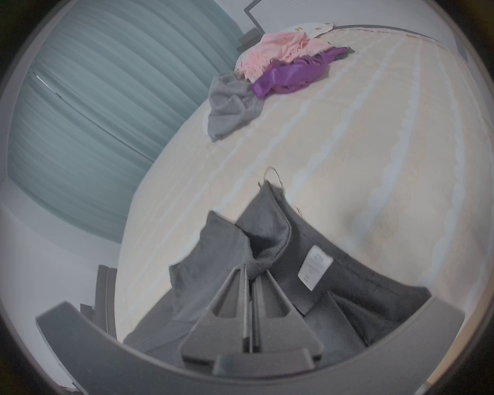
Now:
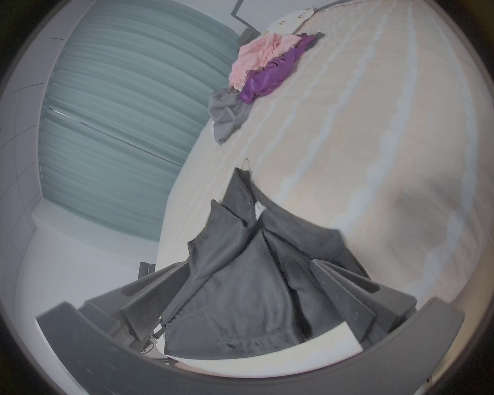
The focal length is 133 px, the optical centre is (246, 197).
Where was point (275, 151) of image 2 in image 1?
[328, 167]
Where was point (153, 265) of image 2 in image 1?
[113, 270]
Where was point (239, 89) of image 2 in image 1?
[251, 80]
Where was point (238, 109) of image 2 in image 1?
[248, 102]
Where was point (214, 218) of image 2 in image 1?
[216, 253]
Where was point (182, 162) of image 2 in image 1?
[155, 156]
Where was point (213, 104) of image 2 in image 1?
[217, 88]
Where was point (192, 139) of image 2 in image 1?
[171, 133]
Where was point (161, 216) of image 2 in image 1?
[125, 215]
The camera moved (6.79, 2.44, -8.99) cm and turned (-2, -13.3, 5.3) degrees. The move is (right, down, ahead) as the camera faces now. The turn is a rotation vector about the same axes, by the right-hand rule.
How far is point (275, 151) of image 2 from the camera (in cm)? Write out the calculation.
In image 1: (328, 167)
Lens distortion: too large to triangulate
Estimated depth ~ 19.4 cm
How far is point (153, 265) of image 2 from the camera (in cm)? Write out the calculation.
In image 1: (113, 270)
Lens distortion: too large to triangulate
Estimated depth ~ 184.8 cm
